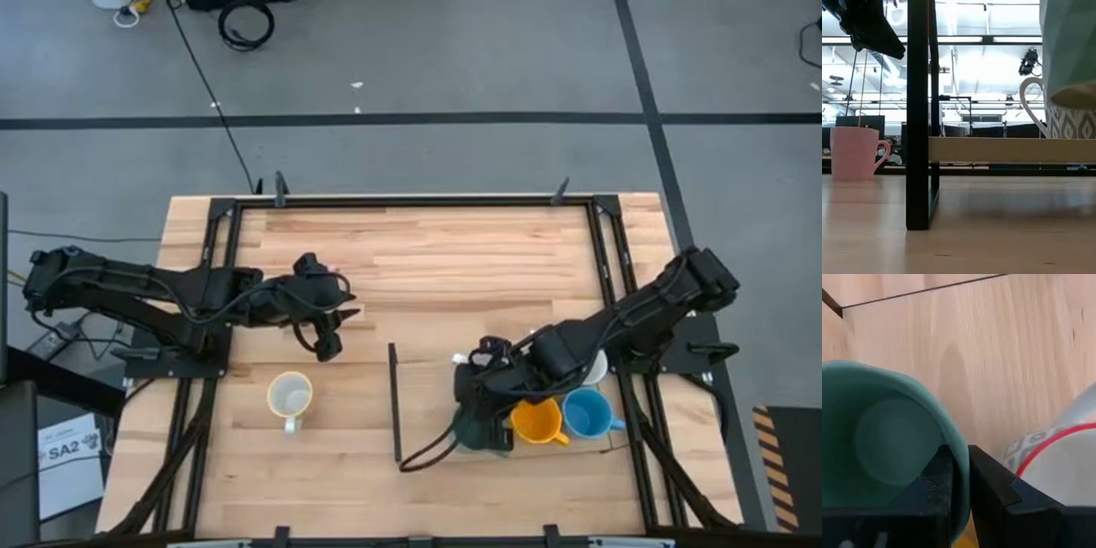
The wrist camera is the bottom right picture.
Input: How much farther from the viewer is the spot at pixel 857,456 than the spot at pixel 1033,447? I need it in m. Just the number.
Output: 0.043
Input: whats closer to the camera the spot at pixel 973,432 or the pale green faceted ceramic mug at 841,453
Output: pale green faceted ceramic mug at 841,453
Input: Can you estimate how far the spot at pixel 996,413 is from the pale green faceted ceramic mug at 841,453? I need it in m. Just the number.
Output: 0.128
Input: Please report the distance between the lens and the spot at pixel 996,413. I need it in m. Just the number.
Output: 0.216
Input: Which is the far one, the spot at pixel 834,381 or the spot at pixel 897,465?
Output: spot at pixel 897,465
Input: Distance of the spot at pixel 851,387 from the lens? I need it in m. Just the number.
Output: 0.114
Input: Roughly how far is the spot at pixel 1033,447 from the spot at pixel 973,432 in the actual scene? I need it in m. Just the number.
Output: 0.104
